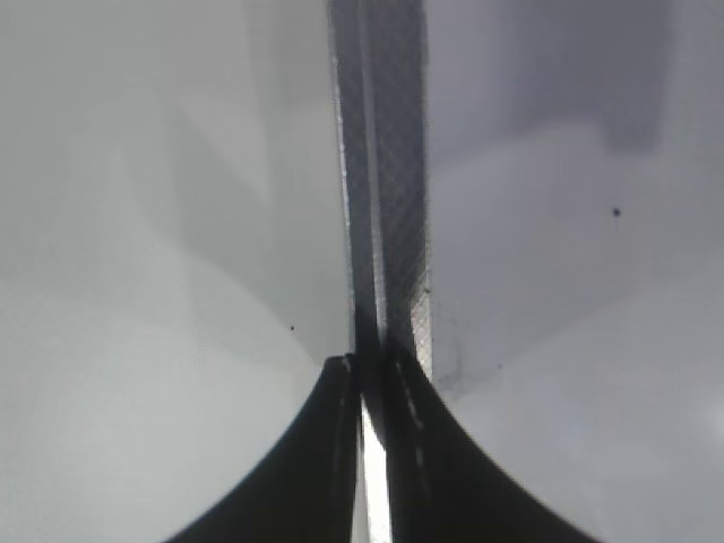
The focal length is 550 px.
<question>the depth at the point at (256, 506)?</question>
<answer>approx. 6.7cm</answer>
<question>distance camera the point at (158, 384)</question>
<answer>approx. 13.2cm</answer>
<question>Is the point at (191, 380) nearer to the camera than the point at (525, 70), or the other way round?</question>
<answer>the point at (525, 70)</answer>
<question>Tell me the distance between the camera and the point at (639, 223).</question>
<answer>approx. 12.1cm</answer>
